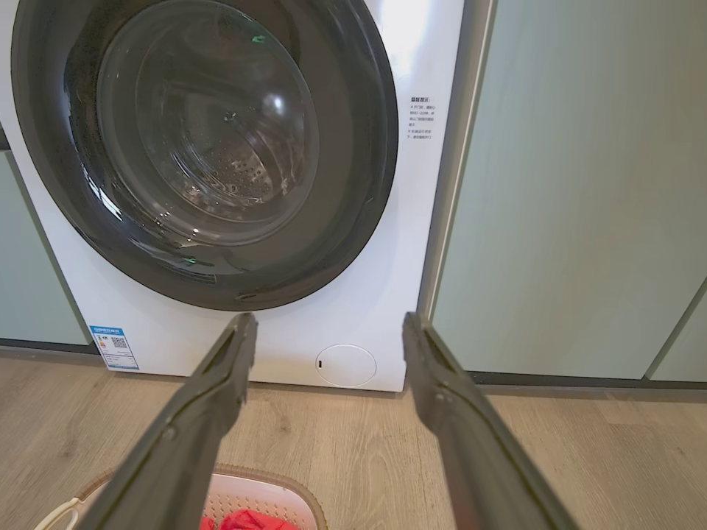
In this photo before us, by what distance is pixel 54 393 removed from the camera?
676 millimetres

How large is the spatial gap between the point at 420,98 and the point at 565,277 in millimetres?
366

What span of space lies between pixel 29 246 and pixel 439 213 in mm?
671

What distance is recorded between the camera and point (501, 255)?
0.571 metres

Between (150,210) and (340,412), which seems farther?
(340,412)

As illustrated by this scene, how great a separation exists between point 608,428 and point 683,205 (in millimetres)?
418

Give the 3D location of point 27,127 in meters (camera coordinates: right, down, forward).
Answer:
(-0.421, -0.178, 0.423)

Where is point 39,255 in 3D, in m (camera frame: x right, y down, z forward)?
(-0.539, -0.016, 0.571)

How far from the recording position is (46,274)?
0.592 m

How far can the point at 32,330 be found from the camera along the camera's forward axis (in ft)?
2.189

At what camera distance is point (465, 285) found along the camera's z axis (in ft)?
1.956

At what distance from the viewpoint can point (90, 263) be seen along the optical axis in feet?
1.849

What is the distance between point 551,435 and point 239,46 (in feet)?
2.609

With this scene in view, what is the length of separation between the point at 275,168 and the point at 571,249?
0.457 metres

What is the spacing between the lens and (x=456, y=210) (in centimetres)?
53.3

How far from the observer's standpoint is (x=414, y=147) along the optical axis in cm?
47.3

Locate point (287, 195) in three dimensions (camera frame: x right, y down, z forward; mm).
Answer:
(-95, -100, 513)

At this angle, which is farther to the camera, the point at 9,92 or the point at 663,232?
the point at 663,232

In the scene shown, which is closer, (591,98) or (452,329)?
(591,98)

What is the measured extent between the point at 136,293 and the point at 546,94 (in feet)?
2.217

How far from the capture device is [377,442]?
2.092ft
